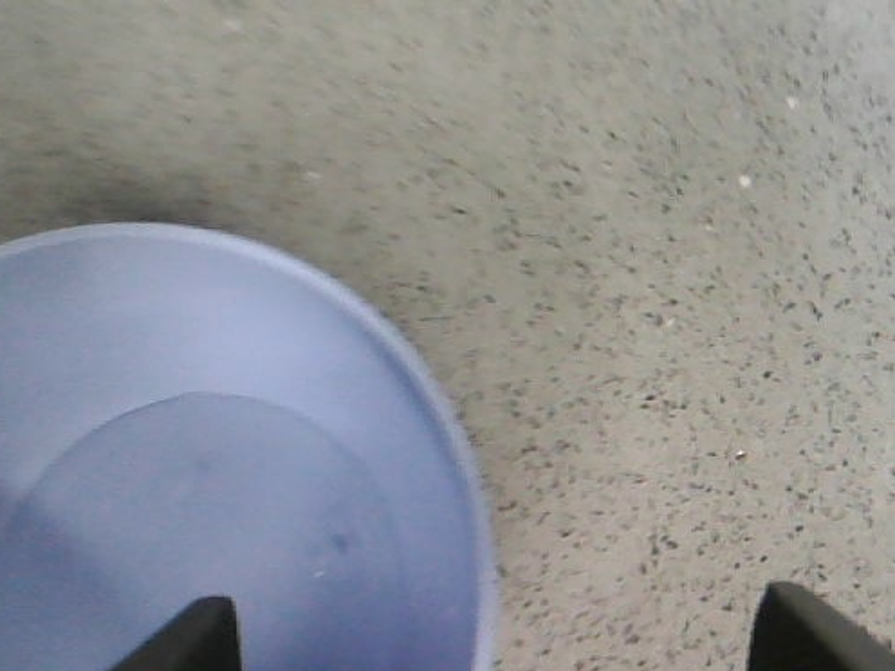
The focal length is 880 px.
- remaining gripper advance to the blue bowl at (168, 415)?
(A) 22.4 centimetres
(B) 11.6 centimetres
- (B) 11.6 centimetres
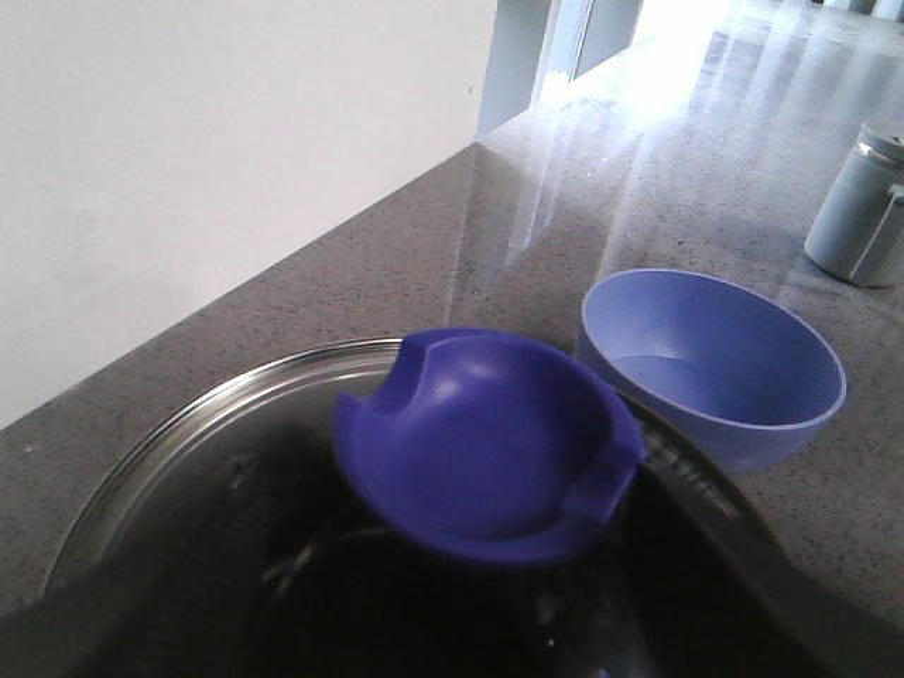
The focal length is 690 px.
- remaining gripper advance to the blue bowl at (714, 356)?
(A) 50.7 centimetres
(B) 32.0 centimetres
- (B) 32.0 centimetres
